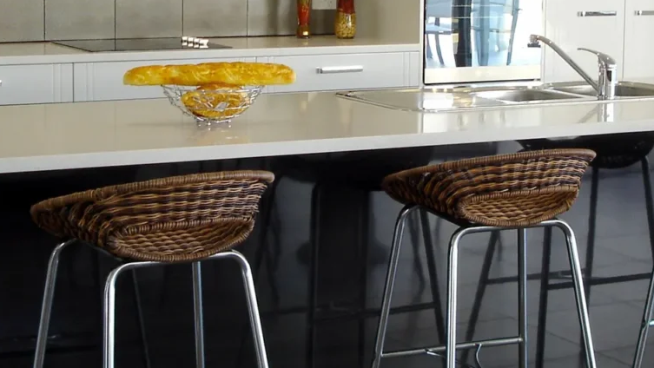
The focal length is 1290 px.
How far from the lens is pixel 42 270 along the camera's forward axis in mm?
2833

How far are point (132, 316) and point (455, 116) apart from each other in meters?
0.90

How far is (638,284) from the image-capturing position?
3.51 metres

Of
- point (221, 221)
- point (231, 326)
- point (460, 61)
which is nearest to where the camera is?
point (221, 221)

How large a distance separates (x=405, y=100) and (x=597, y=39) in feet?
8.16

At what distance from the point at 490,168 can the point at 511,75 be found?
2.85m

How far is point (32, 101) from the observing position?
466cm

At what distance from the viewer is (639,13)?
577cm

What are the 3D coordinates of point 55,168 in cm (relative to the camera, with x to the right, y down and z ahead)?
(-52, -3, 253)

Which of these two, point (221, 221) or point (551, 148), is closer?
point (221, 221)

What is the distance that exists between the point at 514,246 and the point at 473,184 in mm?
657

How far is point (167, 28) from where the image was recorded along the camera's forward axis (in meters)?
5.52

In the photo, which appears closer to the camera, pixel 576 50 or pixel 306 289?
pixel 306 289

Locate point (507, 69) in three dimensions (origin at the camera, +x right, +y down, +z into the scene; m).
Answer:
(0.77, -0.49, 5.50)

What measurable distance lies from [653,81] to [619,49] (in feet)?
5.74

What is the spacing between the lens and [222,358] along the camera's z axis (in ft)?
10.0

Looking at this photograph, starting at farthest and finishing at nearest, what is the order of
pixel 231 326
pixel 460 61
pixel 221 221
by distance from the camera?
1. pixel 460 61
2. pixel 231 326
3. pixel 221 221

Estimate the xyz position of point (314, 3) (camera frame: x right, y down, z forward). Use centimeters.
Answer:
(-5, -80, 574)

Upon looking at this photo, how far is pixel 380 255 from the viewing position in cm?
317

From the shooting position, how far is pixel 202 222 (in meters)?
2.51

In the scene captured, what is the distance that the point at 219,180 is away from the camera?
8.20 feet

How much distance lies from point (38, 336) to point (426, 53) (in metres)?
2.94

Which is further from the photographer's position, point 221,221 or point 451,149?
point 451,149
